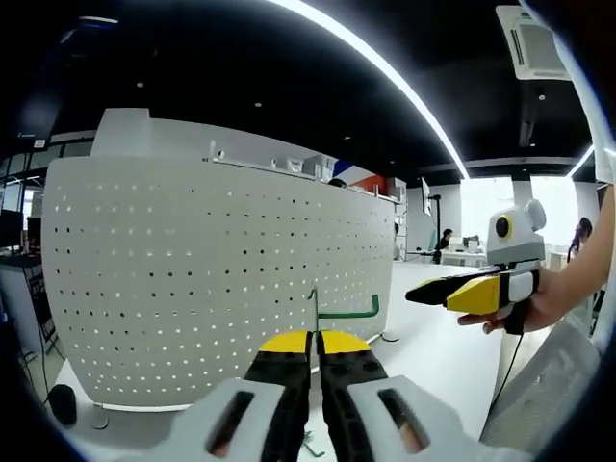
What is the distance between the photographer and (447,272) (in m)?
1.310

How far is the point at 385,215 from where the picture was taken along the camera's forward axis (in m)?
0.485

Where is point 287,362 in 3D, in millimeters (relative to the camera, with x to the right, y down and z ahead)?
(-10, 52, 71)

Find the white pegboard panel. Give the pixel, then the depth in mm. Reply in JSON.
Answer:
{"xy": [212, 279], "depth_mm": 236}

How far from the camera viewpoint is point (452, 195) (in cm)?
447.9

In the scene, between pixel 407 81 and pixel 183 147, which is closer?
pixel 407 81

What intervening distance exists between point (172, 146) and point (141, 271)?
2.730 m

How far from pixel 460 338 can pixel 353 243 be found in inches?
17.09

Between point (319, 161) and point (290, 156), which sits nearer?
point (319, 161)

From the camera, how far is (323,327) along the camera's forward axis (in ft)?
1.187

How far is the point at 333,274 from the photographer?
0.372 metres

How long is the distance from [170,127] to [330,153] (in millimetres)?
2806

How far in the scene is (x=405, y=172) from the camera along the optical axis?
14.854 feet

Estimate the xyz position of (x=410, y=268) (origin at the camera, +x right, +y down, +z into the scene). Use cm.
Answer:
(85.8, 28.7, 159.1)

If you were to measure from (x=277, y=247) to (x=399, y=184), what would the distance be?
535.5 centimetres

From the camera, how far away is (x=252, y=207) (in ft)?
0.886

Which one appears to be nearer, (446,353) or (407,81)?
(446,353)

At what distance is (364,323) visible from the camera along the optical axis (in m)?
0.449
